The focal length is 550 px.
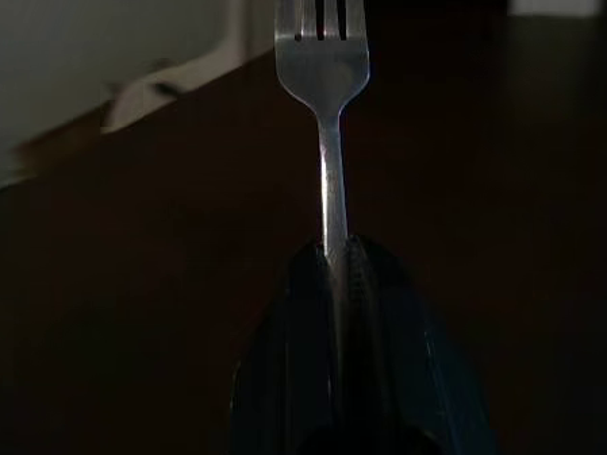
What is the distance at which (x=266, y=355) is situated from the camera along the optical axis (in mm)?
78

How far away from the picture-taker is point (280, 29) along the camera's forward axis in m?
0.14

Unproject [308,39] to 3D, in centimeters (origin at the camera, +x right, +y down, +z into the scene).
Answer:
(0.1, -4.7, 13.5)

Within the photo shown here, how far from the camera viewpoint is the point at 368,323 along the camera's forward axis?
0.276ft

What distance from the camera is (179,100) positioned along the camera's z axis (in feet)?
1.75

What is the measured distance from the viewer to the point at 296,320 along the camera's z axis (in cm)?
8.1

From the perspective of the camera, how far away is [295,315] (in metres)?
0.08

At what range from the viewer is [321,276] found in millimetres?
92

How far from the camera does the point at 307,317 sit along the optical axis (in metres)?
0.08

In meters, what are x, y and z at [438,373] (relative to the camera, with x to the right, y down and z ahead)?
(0.018, 0.019, 0.075)

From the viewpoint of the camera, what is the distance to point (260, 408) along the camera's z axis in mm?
72
